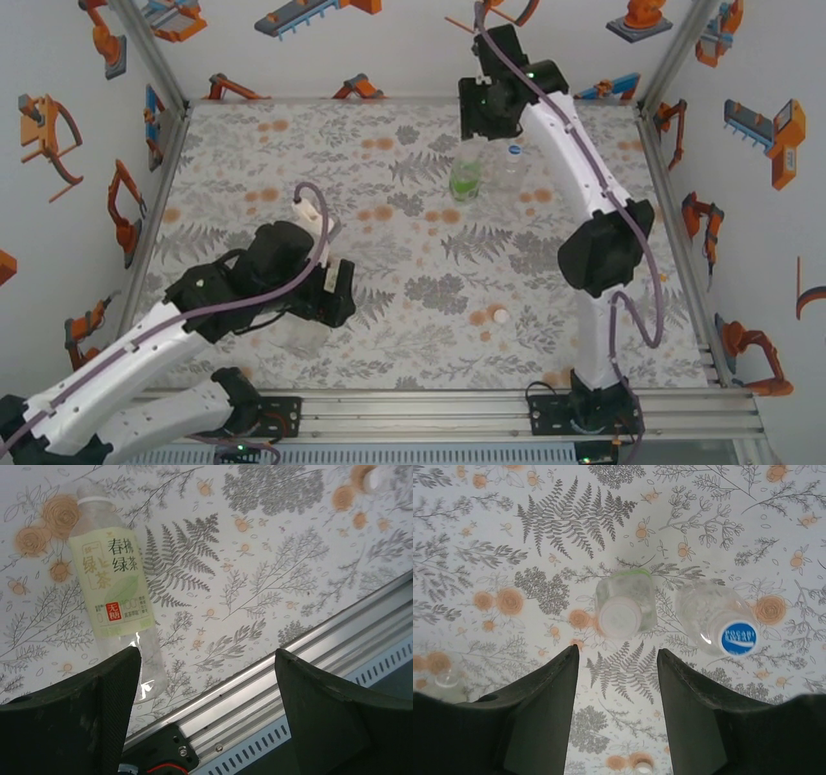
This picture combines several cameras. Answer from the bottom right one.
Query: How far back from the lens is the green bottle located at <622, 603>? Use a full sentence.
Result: From the lens, the green bottle located at <622, 603> is about 19 centimeters away.
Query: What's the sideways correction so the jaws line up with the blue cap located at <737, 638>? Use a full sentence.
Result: Measured left/right from the fingertips, the blue cap located at <737, 638> sits 9 centimeters right.
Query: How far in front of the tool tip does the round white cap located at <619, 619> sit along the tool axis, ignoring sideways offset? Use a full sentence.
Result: Only counting the approach direction, the round white cap located at <619, 619> is forward of the fingertip plane by 4 centimeters.
